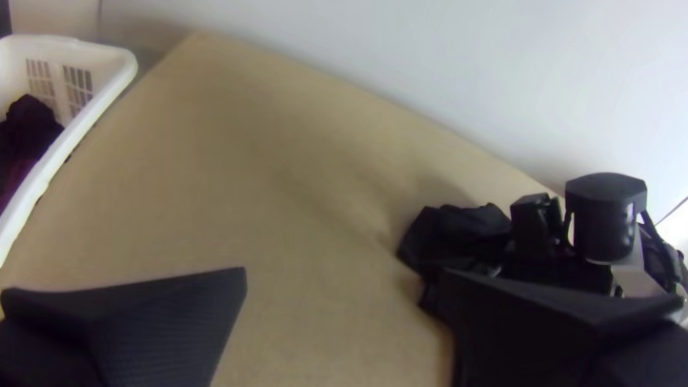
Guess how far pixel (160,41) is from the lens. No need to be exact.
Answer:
634 mm
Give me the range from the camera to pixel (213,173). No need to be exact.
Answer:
338 mm
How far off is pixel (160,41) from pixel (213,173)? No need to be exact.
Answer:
539 mm
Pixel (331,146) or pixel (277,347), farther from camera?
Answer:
pixel (331,146)
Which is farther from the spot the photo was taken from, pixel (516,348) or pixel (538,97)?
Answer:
pixel (538,97)
